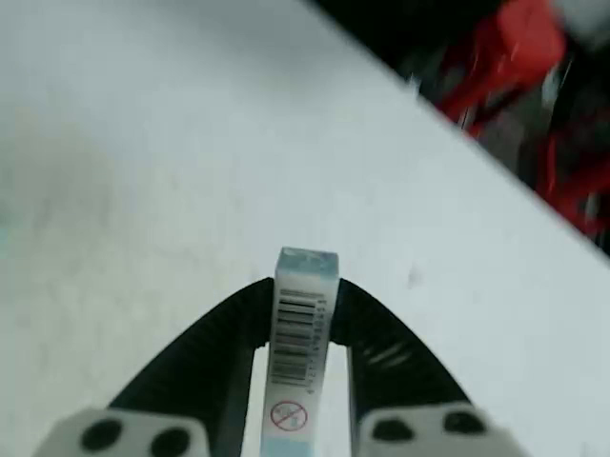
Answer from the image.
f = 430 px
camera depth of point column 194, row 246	0.31 metres.
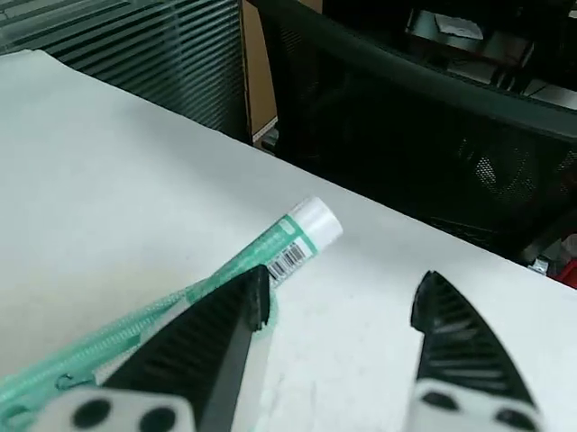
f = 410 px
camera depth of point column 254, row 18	1.03 metres.
